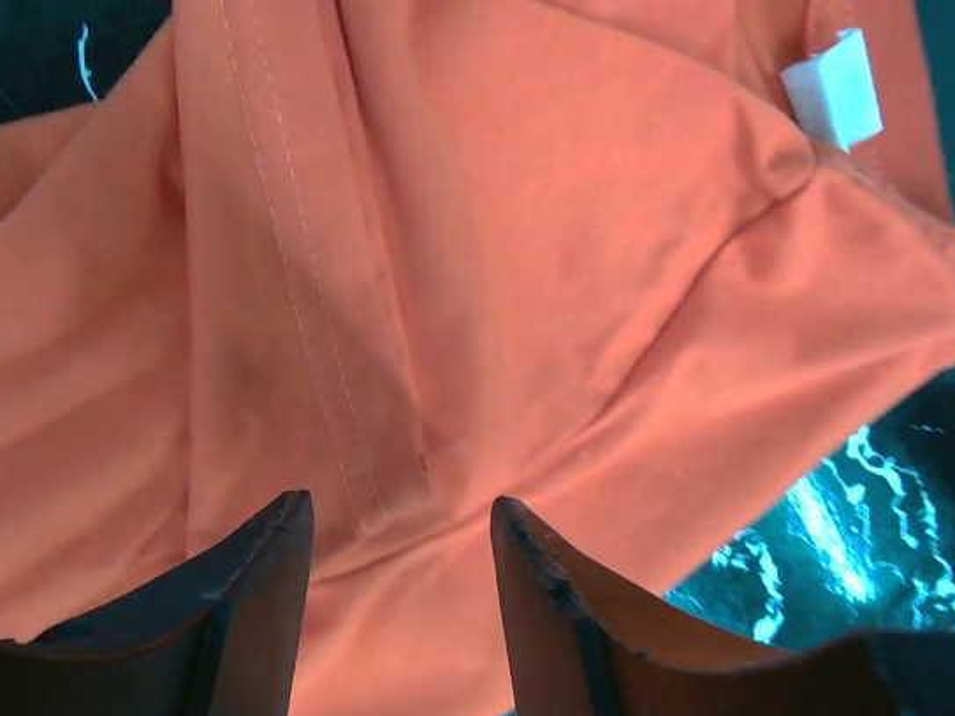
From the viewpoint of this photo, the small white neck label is 17 cm away.
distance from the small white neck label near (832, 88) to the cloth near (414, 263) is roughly 12 cm
